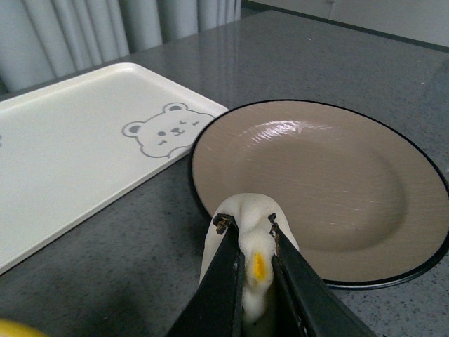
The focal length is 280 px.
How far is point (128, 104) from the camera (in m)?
0.422
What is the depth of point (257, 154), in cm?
29.9
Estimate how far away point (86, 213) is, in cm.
25.8
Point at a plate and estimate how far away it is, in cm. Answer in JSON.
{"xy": [360, 194], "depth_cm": 26.2}
